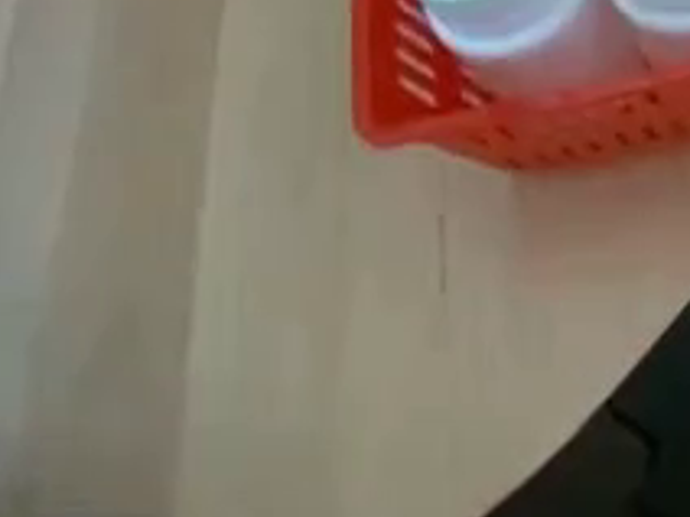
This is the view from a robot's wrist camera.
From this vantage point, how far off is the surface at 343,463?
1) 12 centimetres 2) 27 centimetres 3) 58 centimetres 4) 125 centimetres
2
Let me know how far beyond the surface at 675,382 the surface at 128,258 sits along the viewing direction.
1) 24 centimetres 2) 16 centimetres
1
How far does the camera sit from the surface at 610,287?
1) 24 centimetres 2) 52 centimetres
1
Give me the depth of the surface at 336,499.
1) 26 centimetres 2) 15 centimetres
1
